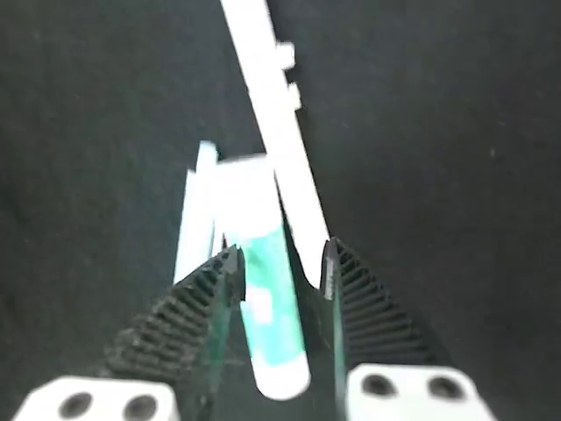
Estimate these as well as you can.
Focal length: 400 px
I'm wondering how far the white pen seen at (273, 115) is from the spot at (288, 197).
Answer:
About 2.9 centimetres.
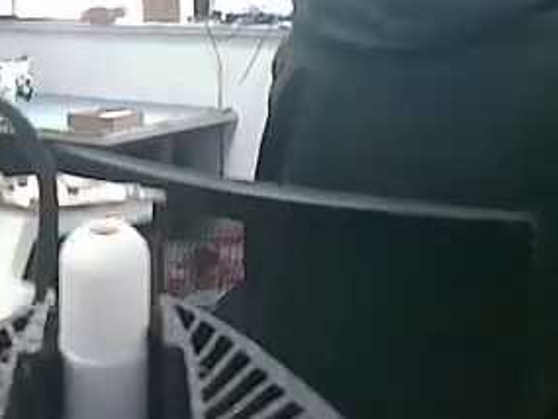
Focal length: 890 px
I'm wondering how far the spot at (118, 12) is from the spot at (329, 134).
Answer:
About 252.9 centimetres.
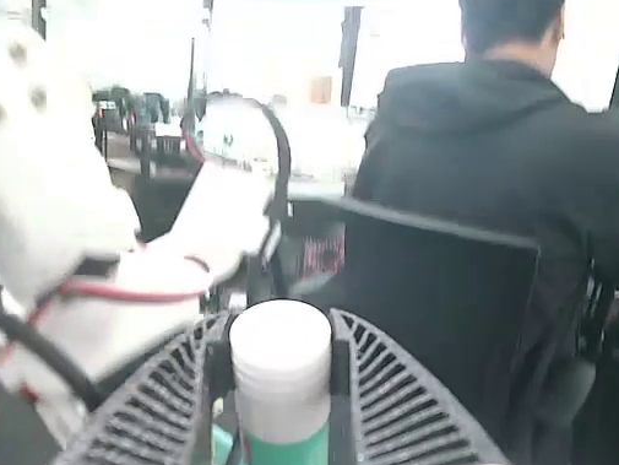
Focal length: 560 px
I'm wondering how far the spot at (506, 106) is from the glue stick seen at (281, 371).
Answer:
About 69.8 centimetres.
